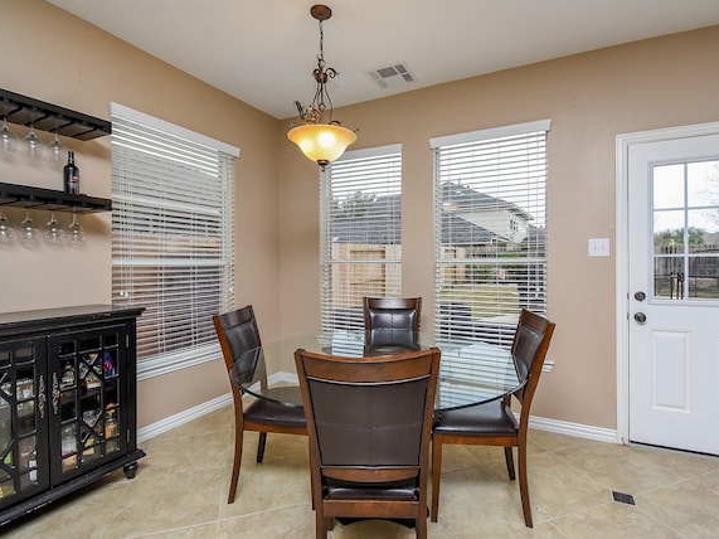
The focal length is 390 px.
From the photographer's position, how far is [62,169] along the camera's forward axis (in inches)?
95.3

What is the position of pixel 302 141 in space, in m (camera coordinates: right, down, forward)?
(-0.31, -0.71, 2.15)

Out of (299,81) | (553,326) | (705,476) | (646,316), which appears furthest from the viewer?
(299,81)

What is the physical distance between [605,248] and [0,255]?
12.3 ft

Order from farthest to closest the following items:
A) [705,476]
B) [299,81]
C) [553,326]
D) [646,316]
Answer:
[299,81] > [646,316] > [705,476] > [553,326]

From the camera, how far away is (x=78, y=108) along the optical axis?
2502 millimetres

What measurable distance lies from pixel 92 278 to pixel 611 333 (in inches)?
141

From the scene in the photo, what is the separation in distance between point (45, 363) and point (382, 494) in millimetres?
1774

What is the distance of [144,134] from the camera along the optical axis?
2.91 metres

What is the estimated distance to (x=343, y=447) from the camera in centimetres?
137

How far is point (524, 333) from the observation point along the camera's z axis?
86.9 inches

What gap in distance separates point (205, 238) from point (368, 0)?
2230 millimetres

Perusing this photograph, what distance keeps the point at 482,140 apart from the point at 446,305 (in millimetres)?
1419

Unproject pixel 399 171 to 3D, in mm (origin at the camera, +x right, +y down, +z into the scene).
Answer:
(377, -901, 3546)

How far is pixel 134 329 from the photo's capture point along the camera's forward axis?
2.39 m

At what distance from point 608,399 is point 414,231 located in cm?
198

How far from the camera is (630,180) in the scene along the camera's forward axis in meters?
2.64

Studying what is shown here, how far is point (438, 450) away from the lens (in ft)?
6.19

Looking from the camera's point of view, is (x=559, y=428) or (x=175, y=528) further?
(x=559, y=428)

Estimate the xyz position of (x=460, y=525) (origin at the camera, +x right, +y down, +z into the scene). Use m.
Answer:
(0.50, 1.26, 1.88)

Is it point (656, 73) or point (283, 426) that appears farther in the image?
point (656, 73)

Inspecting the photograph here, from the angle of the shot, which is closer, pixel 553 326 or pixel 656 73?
pixel 553 326

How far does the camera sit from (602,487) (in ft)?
7.02
